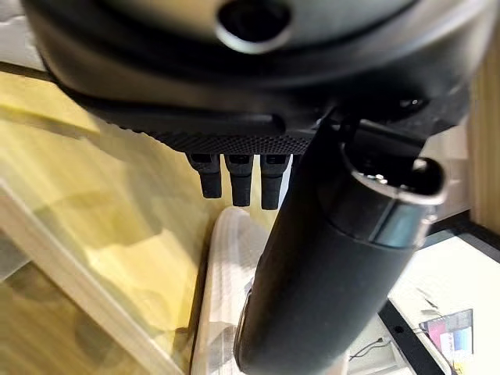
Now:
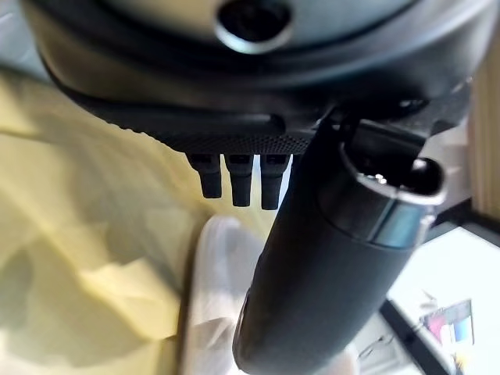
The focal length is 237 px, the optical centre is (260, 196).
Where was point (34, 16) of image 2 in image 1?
on the gripper
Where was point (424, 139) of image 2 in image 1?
on the gripper
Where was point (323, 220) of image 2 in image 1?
on the gripper
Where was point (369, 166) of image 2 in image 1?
on the gripper
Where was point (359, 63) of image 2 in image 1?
on the gripper
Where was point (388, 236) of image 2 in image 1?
on the gripper
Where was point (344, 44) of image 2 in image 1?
on the gripper
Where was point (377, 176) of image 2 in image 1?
on the gripper
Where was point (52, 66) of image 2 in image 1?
on the gripper
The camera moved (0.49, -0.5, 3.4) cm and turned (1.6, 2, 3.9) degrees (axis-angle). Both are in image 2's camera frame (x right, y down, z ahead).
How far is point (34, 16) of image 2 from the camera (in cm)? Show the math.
Same point in image 1: it moves with the camera, so can't triangulate
Depth ~ 4.1 cm
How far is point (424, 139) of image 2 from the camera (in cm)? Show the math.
Same point in image 1: it moves with the camera, so can't triangulate
Depth ~ 4.7 cm
